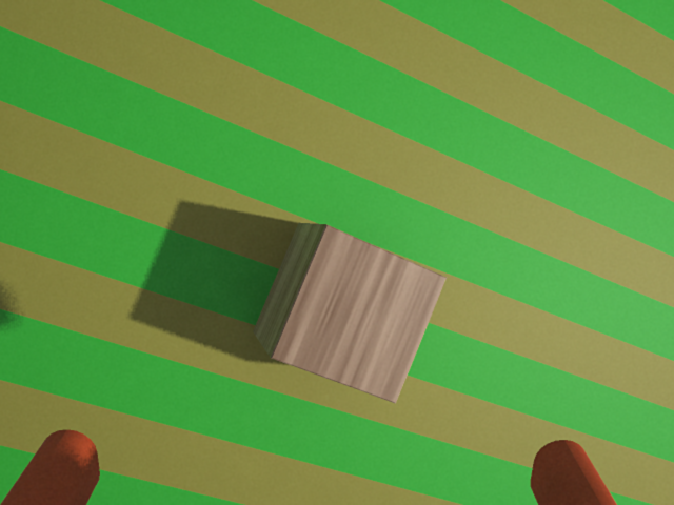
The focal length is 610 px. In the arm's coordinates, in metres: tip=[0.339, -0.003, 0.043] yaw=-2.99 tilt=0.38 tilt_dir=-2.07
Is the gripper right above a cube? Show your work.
Cube: pixel (348, 310)
Spot straight below the gripper: (249, 344)
Gap right in the picture ≈ 0.031 m
Gap up in the picture ≈ 0.025 m
Picture right, in the arm's axes = (cos(yaw), sin(yaw)) = (cos(-2.99), sin(-2.99)) = (-0.989, -0.151)
Picture up, in the arm's axes = (-sin(yaw), cos(yaw)) = (0.151, -0.989)
Move = gap right × picture right + gap up × picture up = 0.031 × (-0.989, -0.151) + 0.025 × (0.151, -0.989) = (-0.027, -0.029) m
Target = tip + move = (0.339, -0.003) + (-0.027, -0.029) = (0.312, -0.032) m
Distance to move = √((-0.027)² + (-0.029)²) = 0.040 m
Lined up (within 0.02 m)? 0.040 ≥ 0.02, so no
